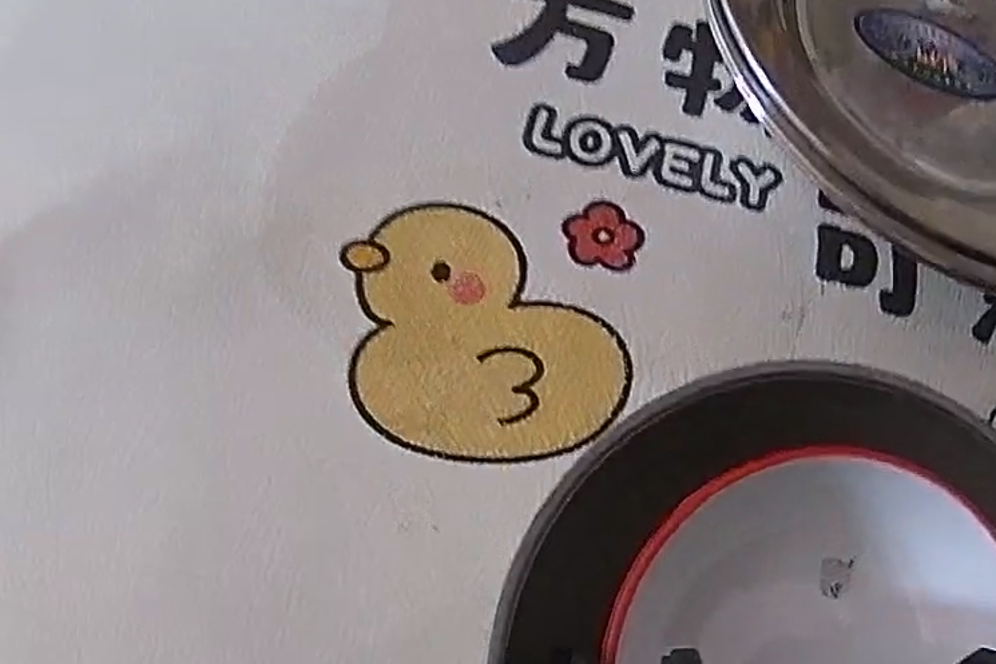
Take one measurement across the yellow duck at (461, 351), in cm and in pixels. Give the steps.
True size ≈ 4.8 cm
Edges: (383, 434), (525, 285)
Size in the image = √((525 - 383)² + (434 - 285)²) = 206 px
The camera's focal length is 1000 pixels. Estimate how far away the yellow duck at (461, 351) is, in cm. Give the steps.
Depth = focal length × true size / size in the image = 1000 × 4.8 / 206 = 23.3 cm
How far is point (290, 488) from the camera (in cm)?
20.9
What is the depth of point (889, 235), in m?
0.224
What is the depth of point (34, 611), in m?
0.187
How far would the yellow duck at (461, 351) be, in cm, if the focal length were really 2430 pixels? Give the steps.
Depth = focal length × true size / size in the image = 2430 × 4.8 / 206 = 56.6 cm
